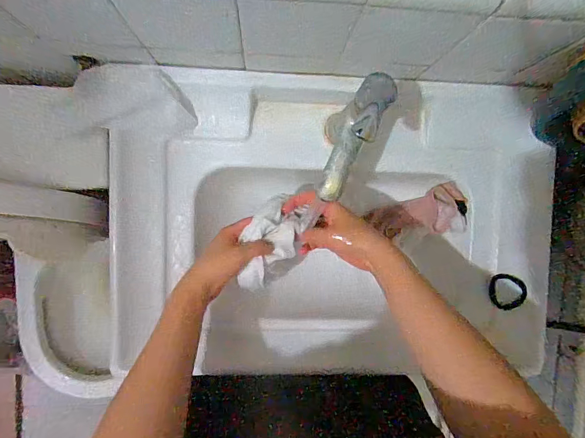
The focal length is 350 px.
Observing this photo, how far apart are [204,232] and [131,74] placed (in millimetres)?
217

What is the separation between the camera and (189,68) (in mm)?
435

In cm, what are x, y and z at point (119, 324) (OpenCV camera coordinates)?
(-22.3, 13.6, 45.5)

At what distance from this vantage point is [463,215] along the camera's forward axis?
20.11 inches

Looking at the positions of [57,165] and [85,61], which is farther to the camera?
[57,165]

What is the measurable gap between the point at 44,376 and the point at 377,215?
0.486m

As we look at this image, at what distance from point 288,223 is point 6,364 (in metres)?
0.341

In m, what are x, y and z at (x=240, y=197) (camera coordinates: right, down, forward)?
(-0.075, -0.031, 0.510)

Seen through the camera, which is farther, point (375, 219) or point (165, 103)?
point (375, 219)

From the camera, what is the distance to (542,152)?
1.523ft

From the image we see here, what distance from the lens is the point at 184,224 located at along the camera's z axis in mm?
487

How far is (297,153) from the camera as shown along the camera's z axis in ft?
1.633

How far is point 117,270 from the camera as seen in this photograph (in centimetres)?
45.4

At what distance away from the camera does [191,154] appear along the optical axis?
0.473 metres

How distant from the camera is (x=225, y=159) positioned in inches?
19.06

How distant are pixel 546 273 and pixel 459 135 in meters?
0.234

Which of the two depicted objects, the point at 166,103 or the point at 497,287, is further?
the point at 497,287

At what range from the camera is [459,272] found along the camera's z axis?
529mm

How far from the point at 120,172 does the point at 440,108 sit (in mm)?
429

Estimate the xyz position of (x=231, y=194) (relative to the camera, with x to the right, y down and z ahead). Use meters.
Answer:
(-0.088, -0.036, 0.506)

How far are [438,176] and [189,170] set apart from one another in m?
0.360
